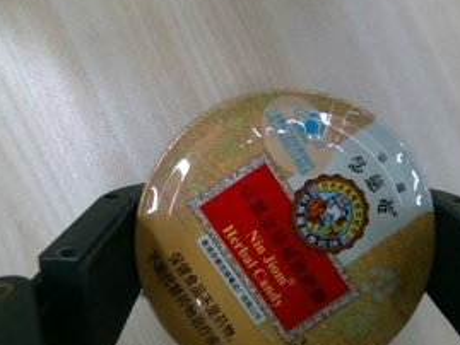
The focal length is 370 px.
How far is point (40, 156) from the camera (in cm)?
11.5
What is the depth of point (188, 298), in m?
0.081
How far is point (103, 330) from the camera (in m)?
0.071
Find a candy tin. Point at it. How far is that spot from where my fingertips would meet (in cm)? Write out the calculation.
Where the fingertips would meet: pixel (271, 207), depth: about 11.2 cm
Candy tin: pixel (286, 216), depth: about 7.9 cm
Ahead = object depth - fingertip depth = 7.9 - 11.2 = -3.3 cm
Right of the fingertips: about 0.1 cm
Down from the fingertips: about -0.1 cm
Straight-line distance = sqrt(ahead^2 + right^2 + down^2) = sqrt((-3.3)^2 + 0.1^2 + (-0.1)^2) = 3.3 cm
